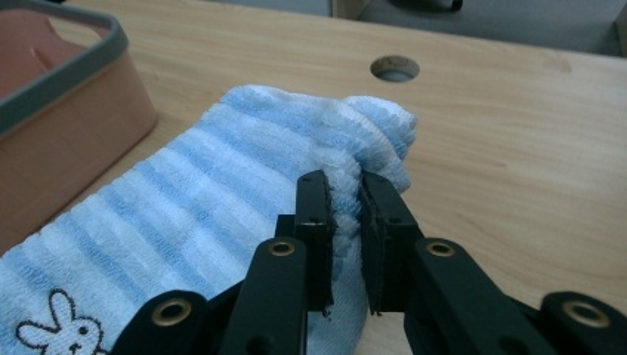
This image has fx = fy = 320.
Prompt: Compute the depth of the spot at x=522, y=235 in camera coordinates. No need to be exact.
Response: approx. 0.20 metres

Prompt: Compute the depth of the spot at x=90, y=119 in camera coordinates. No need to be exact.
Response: approx. 0.24 metres

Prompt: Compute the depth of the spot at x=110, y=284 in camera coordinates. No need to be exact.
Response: approx. 0.10 metres

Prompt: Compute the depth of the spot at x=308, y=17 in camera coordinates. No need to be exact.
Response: approx. 0.42 metres

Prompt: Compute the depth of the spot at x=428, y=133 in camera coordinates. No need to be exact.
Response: approx. 0.26 metres

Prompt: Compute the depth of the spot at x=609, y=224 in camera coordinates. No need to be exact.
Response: approx. 0.20 metres

